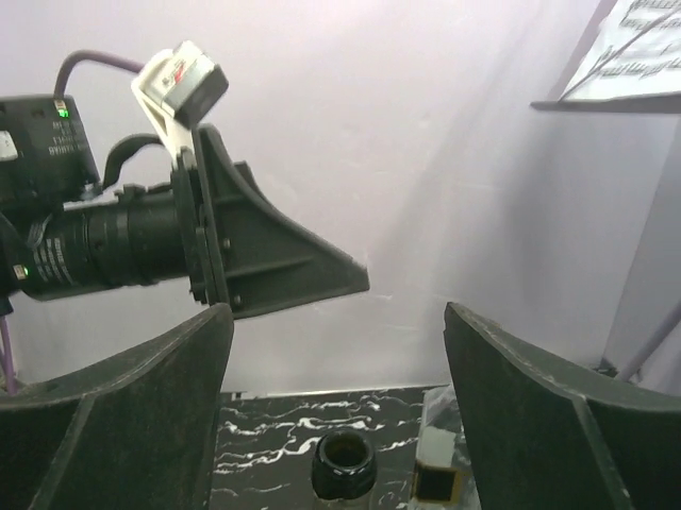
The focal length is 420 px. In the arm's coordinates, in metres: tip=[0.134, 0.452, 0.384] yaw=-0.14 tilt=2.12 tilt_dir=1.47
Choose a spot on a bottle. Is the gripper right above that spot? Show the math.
Bottle: pixel (344, 461)
Going straight down, the gripper lands at: (325, 485)
Offset right in the picture: about 0.007 m
Offset up in the picture: about 0.014 m
Picture right, in the arm's axes = (cos(yaw), sin(yaw)) = (cos(-0.14), sin(-0.14)) = (0.990, -0.140)
Picture up, in the arm's axes = (-sin(yaw), cos(yaw)) = (0.140, 0.990)
Move = offset right * picture right + offset up * picture up = 0.007 * (0.990, -0.140) + 0.014 * (0.140, 0.990) = (0.009, 0.013) m
Target = tip + move = (0.134, 0.452) + (0.009, 0.013) = (0.143, 0.465) m
Length of the move = sqrt(0.009^2 + 0.013^2) = 0.016 m
Lined up (within 0.02 m)? 0.016 < 0.02, so yes
